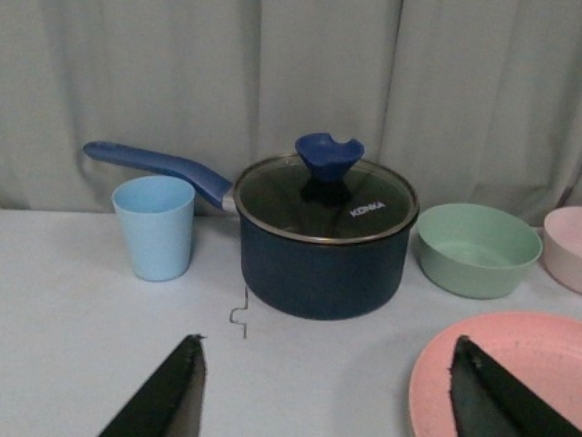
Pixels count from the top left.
Estimate how far from the lens pixel <348, 82> is. Use centimeters.
Its depth is about 54.9 centimeters.
What depth would a depth sensor at the camera report for pixel <74, 147>, in centimeters?
58.4 centimeters from the camera.
120 centimeters — is pixel <572, 4> closer than that to the camera?
Yes.
how far away is pixel <143, 76> from the camera in this shot
Use centimeters.
Estimated at 53.6 centimeters.
